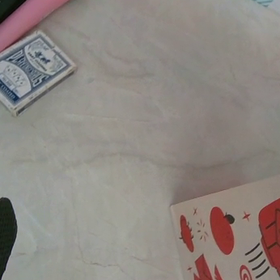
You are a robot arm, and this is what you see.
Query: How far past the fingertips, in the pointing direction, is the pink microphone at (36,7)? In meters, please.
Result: Approximately 0.320 m.
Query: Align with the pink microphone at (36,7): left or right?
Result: Left.
